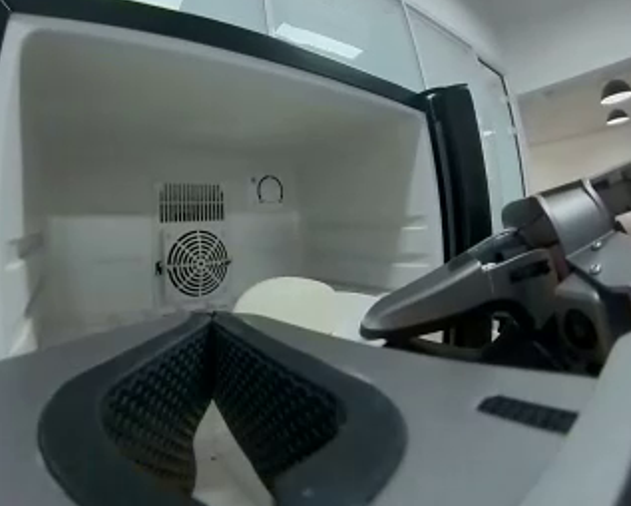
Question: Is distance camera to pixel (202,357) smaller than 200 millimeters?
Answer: Yep

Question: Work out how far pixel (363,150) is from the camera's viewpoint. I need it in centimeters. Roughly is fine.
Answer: 36 centimeters

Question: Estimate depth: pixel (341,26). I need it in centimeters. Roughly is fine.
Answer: 117 centimeters

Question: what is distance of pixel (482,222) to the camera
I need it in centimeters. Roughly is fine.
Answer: 32 centimeters

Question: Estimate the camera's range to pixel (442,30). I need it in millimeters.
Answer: 1880 millimeters

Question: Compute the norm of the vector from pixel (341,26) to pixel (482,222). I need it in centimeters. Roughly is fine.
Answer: 130 centimeters

